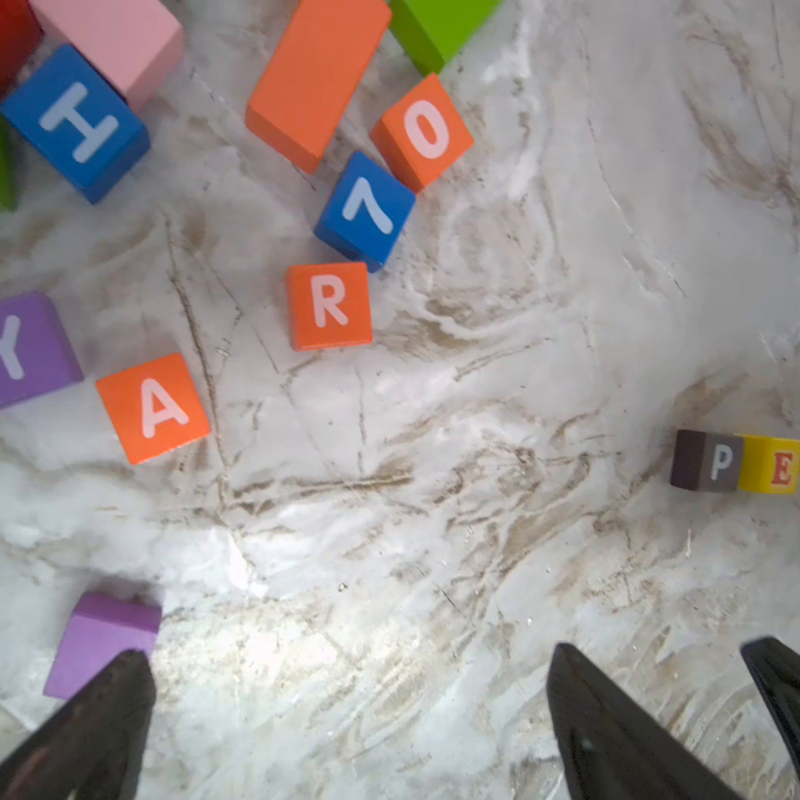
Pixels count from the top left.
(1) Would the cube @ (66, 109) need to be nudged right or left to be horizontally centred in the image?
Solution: right
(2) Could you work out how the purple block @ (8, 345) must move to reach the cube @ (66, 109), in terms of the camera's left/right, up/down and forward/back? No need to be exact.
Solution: right by 2cm; up by 7cm; back by 0cm
